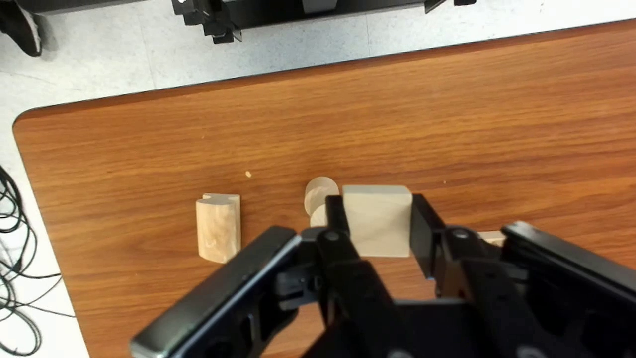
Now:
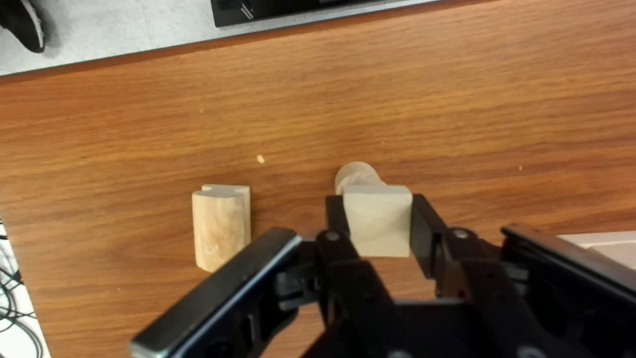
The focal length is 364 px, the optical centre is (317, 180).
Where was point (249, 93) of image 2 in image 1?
[239, 124]
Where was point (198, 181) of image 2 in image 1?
[200, 190]
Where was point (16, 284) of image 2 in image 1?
[15, 275]
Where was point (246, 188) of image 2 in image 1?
[237, 196]
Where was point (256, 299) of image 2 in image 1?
on the gripper
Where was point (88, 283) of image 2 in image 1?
[111, 270]
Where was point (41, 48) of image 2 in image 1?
[39, 52]
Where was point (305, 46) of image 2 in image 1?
[282, 90]
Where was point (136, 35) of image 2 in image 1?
[130, 39]
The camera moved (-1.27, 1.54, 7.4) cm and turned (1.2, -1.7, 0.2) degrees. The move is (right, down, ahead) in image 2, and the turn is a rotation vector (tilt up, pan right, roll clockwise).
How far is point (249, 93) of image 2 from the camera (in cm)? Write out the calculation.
Match in image 1: (239, 124)
Lens distortion: small
Without the rotation = (239, 124) rotated by (-1.2, 1.7, -0.2) degrees = (250, 132)
Disparity in y = 132 - 93 = 39 px
Pixels from centre = 132 - 180 = -48 px
Depth = (focal length * move down - pixels from centre * move ahead) / disparity = (364 * 1.54 - (-48) * 7.4) / 39 = (560.56 - (-355.2)) / 39 = 915.76 / 39 = 23.5 cm
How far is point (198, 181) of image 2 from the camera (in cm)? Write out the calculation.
Match in image 1: (200, 190)
Lens distortion: small
Without the rotation = (200, 190) rotated by (-1.2, 1.7, -0.2) degrees = (212, 198)
Disparity in y = 198 - 181 = 17 px
Pixels from centre = 198 - 180 = 18 px
Depth = (focal length * move down - pixels from centre * move ahead) / disparity = (364 * 1.54 - 18 * 7.4) / 17 = (560.56 - 133.2) / 17 = 427.36 / 17 = 25.1 cm
